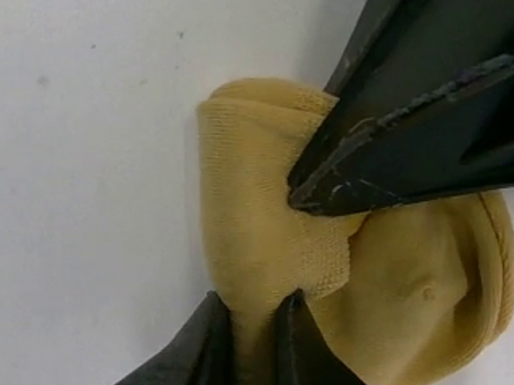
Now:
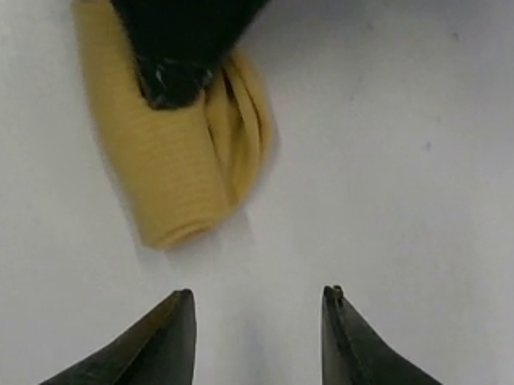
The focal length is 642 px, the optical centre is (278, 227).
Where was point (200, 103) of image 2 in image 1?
moved
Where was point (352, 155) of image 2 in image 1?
out of view
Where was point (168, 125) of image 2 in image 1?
moved
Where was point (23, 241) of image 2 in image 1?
out of view
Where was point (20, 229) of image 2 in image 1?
out of view
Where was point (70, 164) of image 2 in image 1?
hidden
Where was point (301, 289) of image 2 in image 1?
out of view
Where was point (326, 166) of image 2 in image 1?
out of view
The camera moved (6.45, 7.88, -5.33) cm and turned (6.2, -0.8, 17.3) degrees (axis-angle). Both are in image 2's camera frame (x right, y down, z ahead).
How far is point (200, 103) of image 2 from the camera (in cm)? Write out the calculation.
Match in image 1: it moved, so can't triangulate
Depth by eye: about 19.7 cm
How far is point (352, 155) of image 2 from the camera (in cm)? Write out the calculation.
Match in image 1: out of view, so can't triangulate
Depth by eye: about 22.7 cm
